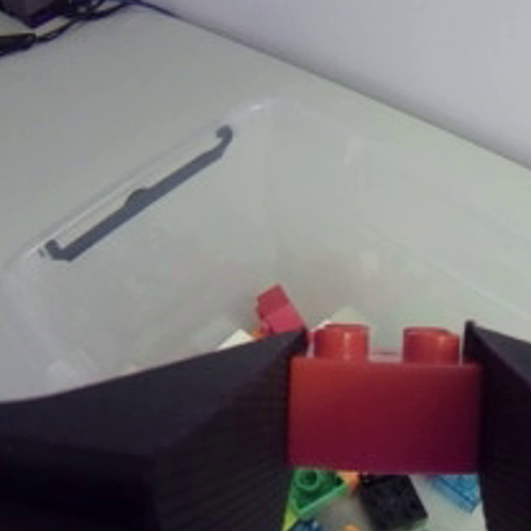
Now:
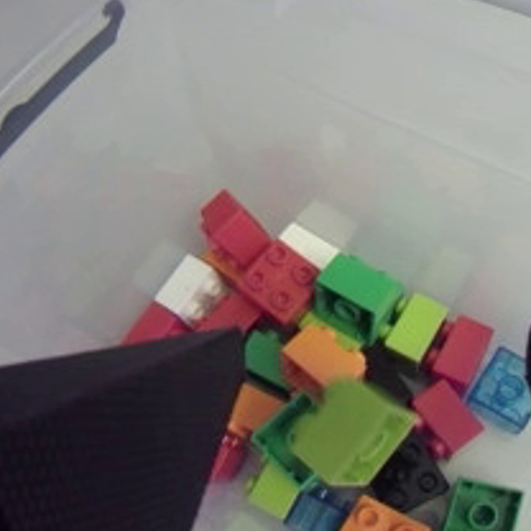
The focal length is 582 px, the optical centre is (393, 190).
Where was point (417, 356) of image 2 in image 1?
hidden
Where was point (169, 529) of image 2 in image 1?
on the gripper
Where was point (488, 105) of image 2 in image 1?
[481, 252]
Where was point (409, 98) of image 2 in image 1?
[428, 239]
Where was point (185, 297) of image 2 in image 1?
hidden
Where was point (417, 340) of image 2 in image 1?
hidden
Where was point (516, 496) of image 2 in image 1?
out of view
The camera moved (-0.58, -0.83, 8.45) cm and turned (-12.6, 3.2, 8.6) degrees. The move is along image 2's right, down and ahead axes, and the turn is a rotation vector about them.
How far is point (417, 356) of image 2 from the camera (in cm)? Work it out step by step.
Same point in image 1: hidden, so can't triangulate
Depth by eye ≈ 26.7 cm
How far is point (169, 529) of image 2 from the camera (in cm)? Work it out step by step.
Same point in image 1: it moves with the camera, so can't triangulate
Depth by eye ≈ 7.6 cm
